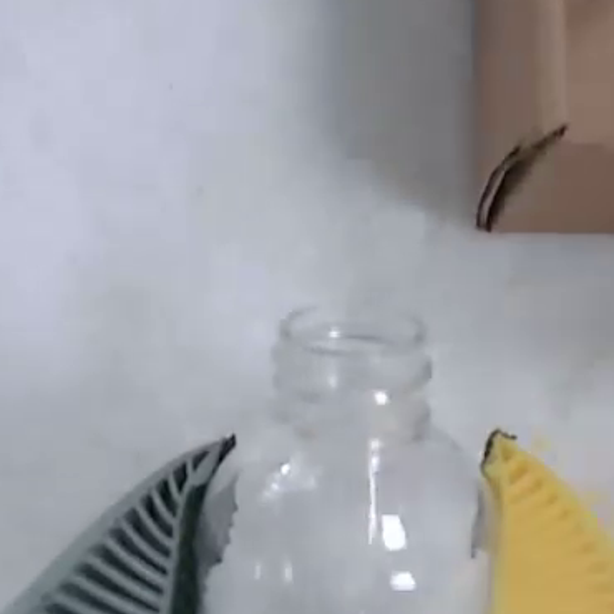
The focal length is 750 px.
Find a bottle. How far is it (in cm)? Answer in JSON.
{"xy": [345, 535], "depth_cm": 10.1}
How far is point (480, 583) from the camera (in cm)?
10.0
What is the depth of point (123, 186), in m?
0.167
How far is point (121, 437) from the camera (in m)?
0.159
